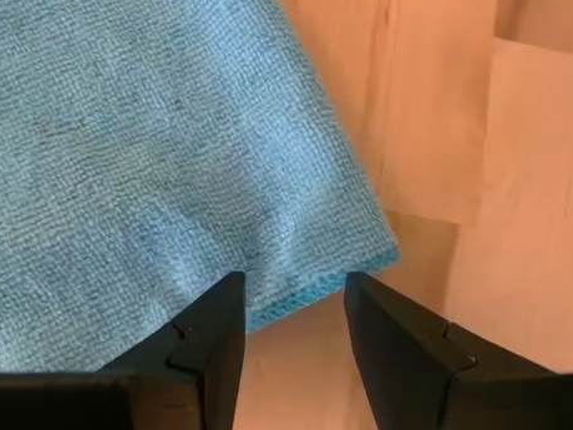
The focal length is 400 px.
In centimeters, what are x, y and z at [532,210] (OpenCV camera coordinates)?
(8.4, -0.2, 14.1)

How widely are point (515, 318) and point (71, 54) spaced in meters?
0.16

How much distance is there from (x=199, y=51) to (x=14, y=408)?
0.11 metres

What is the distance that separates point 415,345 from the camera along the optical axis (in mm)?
69

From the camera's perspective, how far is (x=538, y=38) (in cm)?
15.0

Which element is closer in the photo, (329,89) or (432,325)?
(432,325)

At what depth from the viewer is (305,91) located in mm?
120

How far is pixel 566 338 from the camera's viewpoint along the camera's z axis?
0.450 feet

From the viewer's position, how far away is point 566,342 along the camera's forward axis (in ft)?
0.45

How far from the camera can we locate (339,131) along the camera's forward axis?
12.1cm

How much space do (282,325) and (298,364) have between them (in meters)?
0.01

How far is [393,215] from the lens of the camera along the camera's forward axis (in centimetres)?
13.3

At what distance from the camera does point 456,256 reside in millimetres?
135

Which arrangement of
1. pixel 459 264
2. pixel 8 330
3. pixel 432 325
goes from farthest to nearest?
pixel 459 264, pixel 8 330, pixel 432 325

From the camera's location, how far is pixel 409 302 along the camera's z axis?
0.09m

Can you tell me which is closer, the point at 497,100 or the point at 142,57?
the point at 142,57

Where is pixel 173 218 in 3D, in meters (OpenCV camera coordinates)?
(-0.033, 0.001, 0.116)

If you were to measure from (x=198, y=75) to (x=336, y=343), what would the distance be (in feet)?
0.31

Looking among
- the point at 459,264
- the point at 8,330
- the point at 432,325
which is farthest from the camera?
the point at 459,264

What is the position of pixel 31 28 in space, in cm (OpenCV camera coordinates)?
(-7.8, -5.7, 11.9)

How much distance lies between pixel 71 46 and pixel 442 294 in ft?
0.46

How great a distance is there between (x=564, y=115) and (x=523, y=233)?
0.152 ft

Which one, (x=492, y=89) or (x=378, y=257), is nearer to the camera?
(x=378, y=257)
